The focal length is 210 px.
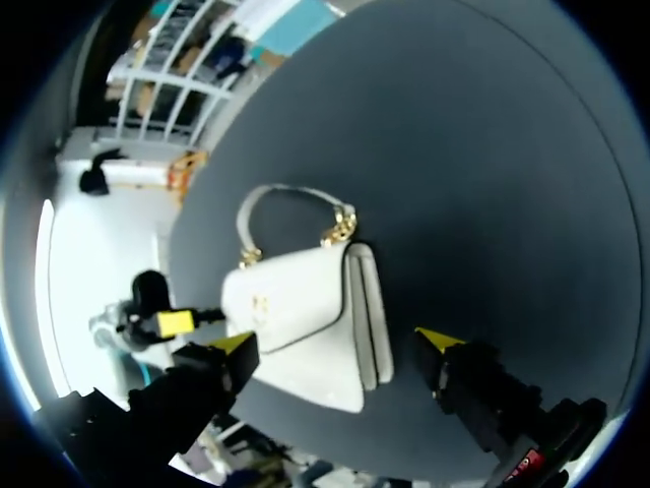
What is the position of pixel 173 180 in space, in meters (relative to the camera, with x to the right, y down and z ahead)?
(-2.360, -1.056, 2.379)

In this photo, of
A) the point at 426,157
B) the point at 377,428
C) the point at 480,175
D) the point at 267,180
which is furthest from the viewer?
the point at 267,180

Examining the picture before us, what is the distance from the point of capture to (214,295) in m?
0.403

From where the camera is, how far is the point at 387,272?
0.179 metres

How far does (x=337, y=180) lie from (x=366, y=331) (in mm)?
143

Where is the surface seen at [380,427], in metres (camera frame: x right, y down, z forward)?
(0.052, 0.200, 0.183)

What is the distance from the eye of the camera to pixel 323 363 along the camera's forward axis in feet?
0.486

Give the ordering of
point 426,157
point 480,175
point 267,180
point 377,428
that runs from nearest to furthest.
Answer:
point 480,175 < point 426,157 < point 377,428 < point 267,180

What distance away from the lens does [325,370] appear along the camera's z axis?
0.147 metres

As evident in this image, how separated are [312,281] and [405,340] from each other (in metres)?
0.098

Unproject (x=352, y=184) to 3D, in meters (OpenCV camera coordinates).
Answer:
(0.017, -0.064, 0.197)

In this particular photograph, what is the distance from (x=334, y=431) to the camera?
0.223 meters

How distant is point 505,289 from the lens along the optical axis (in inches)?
4.74

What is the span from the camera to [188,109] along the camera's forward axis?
2363 mm

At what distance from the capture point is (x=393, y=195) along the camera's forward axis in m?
0.173

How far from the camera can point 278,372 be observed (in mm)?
184

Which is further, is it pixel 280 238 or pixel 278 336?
pixel 280 238

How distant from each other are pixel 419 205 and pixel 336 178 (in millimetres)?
89

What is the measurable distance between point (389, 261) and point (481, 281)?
3.11 inches

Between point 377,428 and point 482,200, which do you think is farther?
point 377,428

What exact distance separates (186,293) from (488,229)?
0.752 m

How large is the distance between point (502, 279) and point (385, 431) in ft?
0.669

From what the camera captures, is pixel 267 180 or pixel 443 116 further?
pixel 267 180
